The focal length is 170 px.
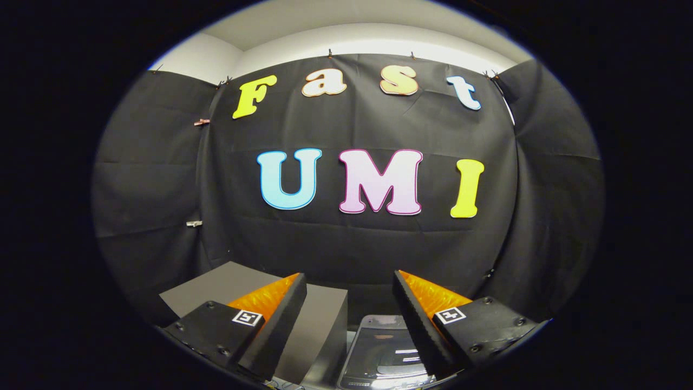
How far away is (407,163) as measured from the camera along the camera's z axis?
2.327ft

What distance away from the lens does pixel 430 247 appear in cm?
75.2

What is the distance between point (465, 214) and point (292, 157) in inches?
34.79

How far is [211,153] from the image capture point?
79.8 cm

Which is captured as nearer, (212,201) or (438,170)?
(438,170)

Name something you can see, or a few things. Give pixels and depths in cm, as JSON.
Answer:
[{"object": "grey box", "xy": [319, 325], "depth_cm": 23.7}]

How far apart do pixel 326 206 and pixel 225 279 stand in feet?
1.78

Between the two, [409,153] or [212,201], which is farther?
[212,201]

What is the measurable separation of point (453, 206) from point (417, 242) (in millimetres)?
262

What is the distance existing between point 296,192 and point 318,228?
21.8 cm

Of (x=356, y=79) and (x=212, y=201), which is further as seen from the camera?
(x=212, y=201)

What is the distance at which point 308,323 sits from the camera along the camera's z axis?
0.787 feet

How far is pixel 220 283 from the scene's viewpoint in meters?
0.30

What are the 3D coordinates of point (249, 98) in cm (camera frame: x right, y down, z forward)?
(-60.8, -67.5, 73.1)

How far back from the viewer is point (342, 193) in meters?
0.76

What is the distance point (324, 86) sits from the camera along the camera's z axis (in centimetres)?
69.0

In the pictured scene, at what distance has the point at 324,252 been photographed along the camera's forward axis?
801 mm

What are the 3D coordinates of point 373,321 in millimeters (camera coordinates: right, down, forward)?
(86, 546, 498)
